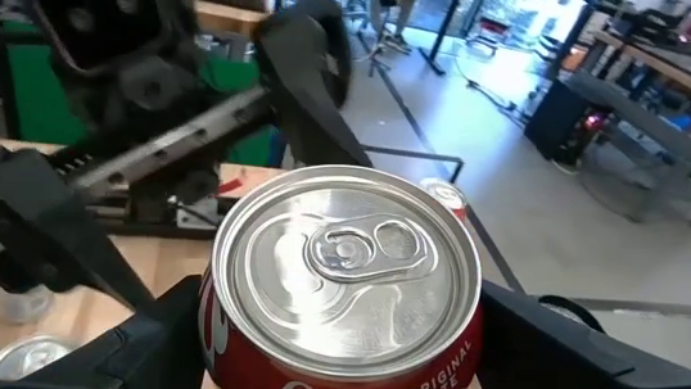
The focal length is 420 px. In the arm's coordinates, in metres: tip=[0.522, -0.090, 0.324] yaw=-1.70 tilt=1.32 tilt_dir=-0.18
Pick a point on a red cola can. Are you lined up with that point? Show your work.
Red cola can: at (341, 316)
Spot straight below the gripper: (348, 297)
Gap right in the picture ≈ -0.008 m
Gap up in the picture ≈ -0.023 m
Picture right, in the arm's axes = (cos(yaw), sin(yaw)) = (cos(-1.70), sin(-1.70)) = (-0.129, -0.992)
Picture up, in the arm's axes = (-sin(yaw), cos(yaw)) = (0.992, -0.129)
Move = gap right · picture right + gap up · picture up = -0.008 · (-0.129, -0.992) + (-0.023) · (0.992, -0.129) = (-0.022, 0.011) m
Target = tip + move = (0.522, -0.090) + (-0.022, 0.011) = (0.500, -0.079) m
Distance to move = √((-0.022)² + 0.011²) = 0.025 m
Lined up (within 0.02 m)? 0.025 ≥ 0.02, so no
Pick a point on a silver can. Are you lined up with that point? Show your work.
Silver can: at (35, 352)
Spot straight below the gripper: (348, 297)
Gap right in the picture ≈ -0.157 m
Gap up in the picture ≈ 0.097 m (as if seen from straight overhead; perspective puts the point's pixel below the landing spot)
Picture right, in the arm's axes = (cos(yaw), sin(yaw)) = (cos(-1.70), sin(-1.70)) = (-0.129, -0.992)
Picture up, in the arm's axes = (-sin(yaw), cos(yaw)) = (0.992, -0.129)
Move = gap right · picture right + gap up · picture up = -0.157 · (-0.129, -0.992) + 0.097 · (0.992, -0.129) = (0.116, 0.143) m
Target = tip + move = (0.522, -0.090) + (0.116, 0.143) = (0.638, 0.053) m
Distance to move = √(0.116² + 0.143²) = 0.184 m
Lined up (within 0.02 m)? 0.184 ≥ 0.02, so no
